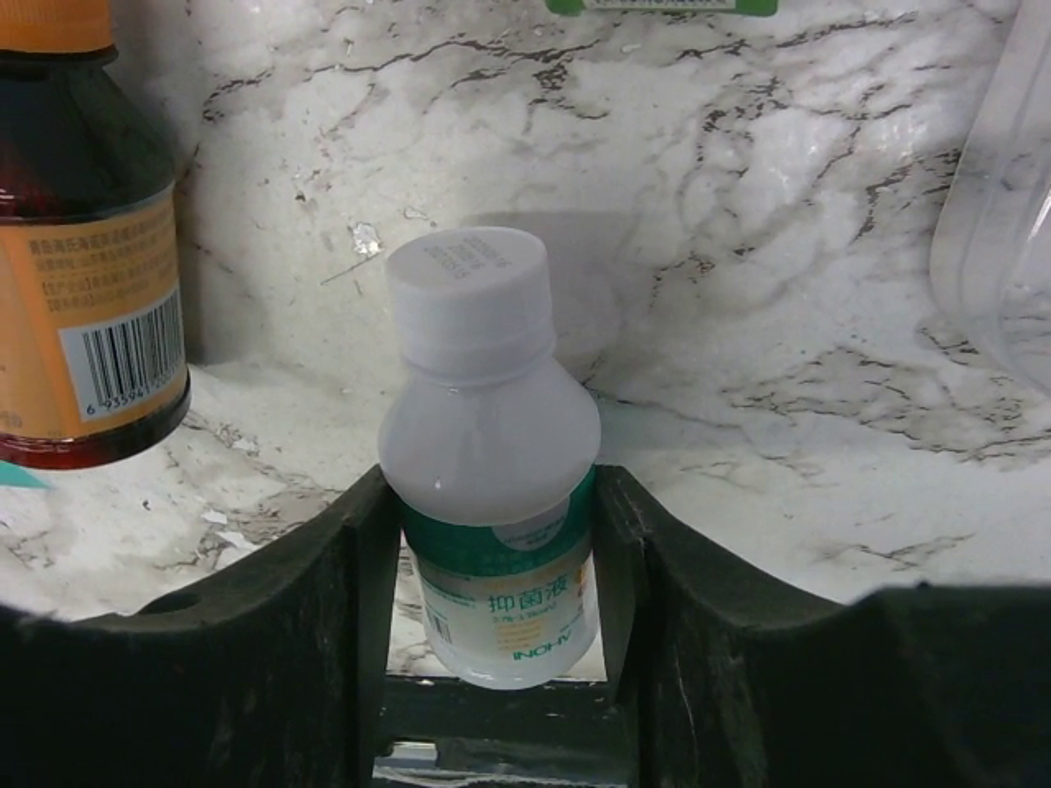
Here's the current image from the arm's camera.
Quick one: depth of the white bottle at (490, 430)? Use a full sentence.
From the viewpoint of this photo, the white bottle at (490, 430) is 0.115 m away.
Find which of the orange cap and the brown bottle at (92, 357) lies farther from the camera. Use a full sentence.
Between the brown bottle at (92, 357) and the orange cap, the one that lies farther from the camera is the brown bottle.
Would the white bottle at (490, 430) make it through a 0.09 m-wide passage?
yes
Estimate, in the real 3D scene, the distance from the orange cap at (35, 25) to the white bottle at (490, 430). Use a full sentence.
The vector from the orange cap at (35, 25) to the white bottle at (490, 430) has a length of 0.094 m.
